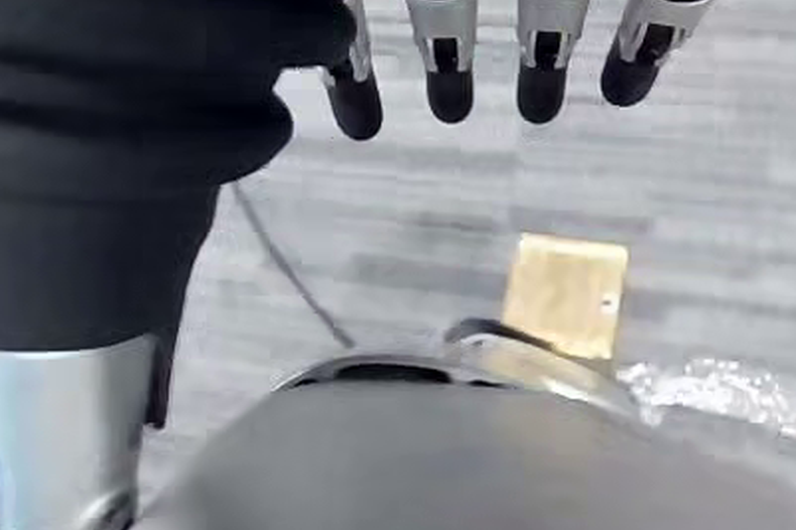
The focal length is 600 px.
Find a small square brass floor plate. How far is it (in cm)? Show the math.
Location: (564, 292)
Opposite edges: (509, 287), (620, 304)
Apparent span = √((620 - 509)² + (304 - 287)²) = 112 px
True span ≈ 11.4 cm
Depth = focal length · true span / apparent span = 600 · 11.4 / 112 = 61.1 cm
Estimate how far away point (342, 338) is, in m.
0.669
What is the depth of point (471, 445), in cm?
13.9
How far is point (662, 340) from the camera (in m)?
0.592
